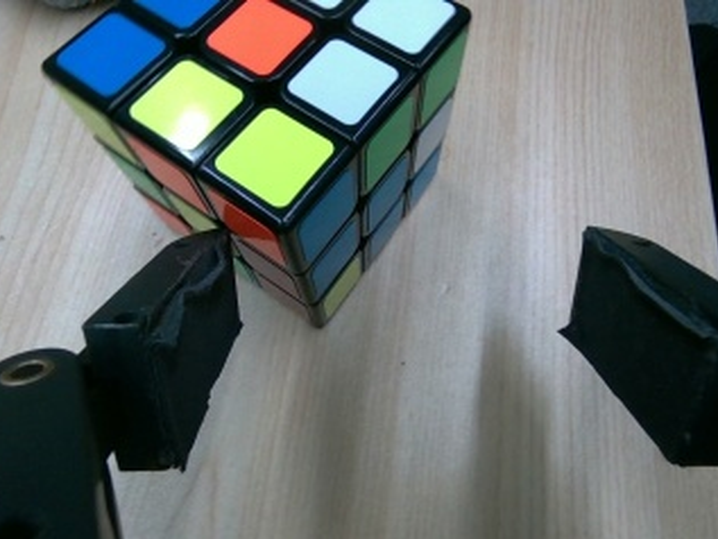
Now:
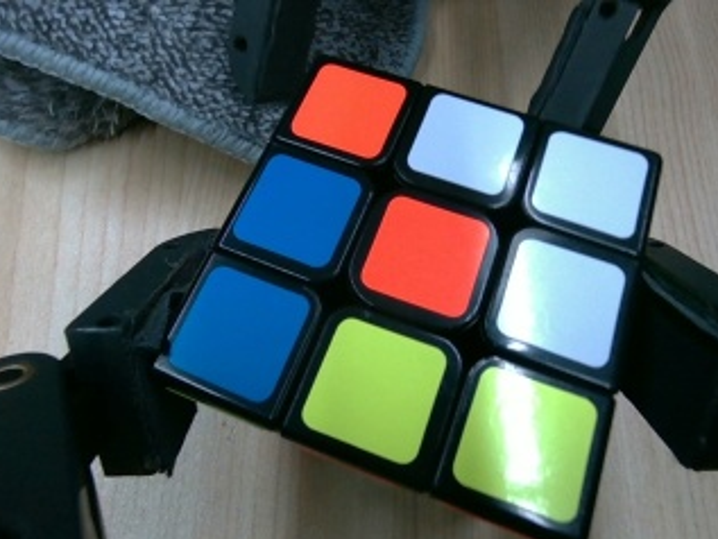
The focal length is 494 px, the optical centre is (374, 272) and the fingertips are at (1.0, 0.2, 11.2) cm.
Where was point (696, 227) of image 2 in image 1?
[585, 126]
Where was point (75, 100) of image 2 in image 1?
out of view
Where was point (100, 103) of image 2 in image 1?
out of view
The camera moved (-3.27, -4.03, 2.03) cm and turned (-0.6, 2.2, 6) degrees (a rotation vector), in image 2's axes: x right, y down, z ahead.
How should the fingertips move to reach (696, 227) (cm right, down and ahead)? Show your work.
Same point in image 1: (585, 126)
Lens distortion: small
Without the rotation = (585, 126) rotated by (0.6, -2.2, -6) degrees = (547, 103)
Shift in x = 547 − 696 = -149 px
Pixels from centre = 547 − 374 = 173 px
Depth = (focal length × move right − pixels from centre × move ahead) ÷ shift = (494 × (-3.27) − 173 × 2.03) ÷ (-149) = (-1615.38 − 351.19) ÷ (-149) = -1966.57 ÷ (-149) = 13.2 cm
Right of the camera = (x − centre x) × depth ÷ focal length = (696 − 374) × 13.2 ÷ 494 = 8.6 cm
Down from the camera = (y − centre y) × depth ÷ focal length = (227 − 272) × 13.2 ÷ 494 = -1.2 cm
From the fingertips = (right, down, depth) − fingertips = (8.6, -1.2, 13.2) − (1.0, 0.2, 11.2) = (7.6, -1.4, 2.0) cm
Would the fingertips close on that exact spot? no
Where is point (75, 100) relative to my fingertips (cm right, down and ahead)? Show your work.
Same point in image 1: out of view, so can't triangulate
Estimated depth ≈ 12.5 cm
Right of the camera = (x − centre x) × depth ÷ focal length = (75 − 374) × 12.5 ÷ 494 = -7.6 cm
Down from the camera = (y − centre y) × depth ÷ focal length = (100 − 272) × 12.5 ÷ 494 = -4.4 cm
From the fingertips = (right, down, depth) − fingertips = (-7.6, -4.4, 12.5) − (1.0, 0.2, 11.2) = (-8.6, -4.6, 1.3) cm
Would the fingertips close on that exact spot? no
